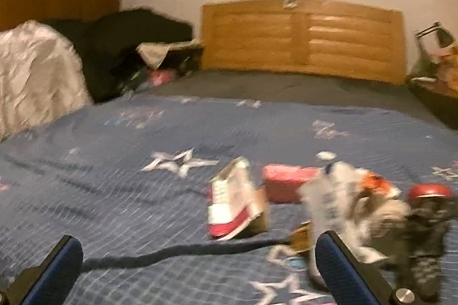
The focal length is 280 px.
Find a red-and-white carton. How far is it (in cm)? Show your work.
Position in the image: (232, 201)
Edges: (210, 200), (265, 196)
Span in the image = sqrt((265 - 210)**2 + (200 - 196)**2) = 55 px
True span ~ 7.7 cm
Depth = focal length * true span / span in the image = 280 * 7.7 / 55 = 39.2 cm
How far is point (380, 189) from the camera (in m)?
0.297
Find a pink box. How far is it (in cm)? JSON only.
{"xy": [287, 178], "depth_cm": 39.2}
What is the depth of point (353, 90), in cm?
129.2
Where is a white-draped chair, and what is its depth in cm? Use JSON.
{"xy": [9, 86], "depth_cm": 102.9}
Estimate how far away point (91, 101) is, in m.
1.409
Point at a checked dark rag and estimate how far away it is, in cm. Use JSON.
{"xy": [425, 251], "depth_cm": 19.1}
